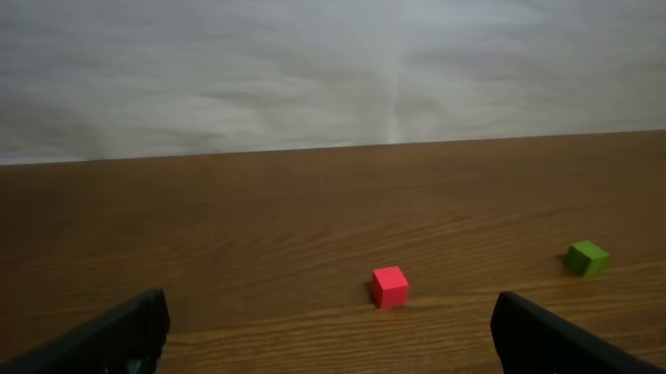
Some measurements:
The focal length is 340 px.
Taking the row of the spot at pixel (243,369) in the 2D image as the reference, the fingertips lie above it.
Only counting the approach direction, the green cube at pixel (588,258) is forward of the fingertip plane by 219 millimetres.
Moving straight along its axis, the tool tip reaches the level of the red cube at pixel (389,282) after 172 millimetres.
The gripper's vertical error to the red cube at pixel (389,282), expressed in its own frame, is 143 millimetres down.
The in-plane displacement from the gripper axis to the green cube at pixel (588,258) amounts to 270 millimetres to the right and 148 millimetres down.
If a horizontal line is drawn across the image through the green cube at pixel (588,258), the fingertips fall below it.
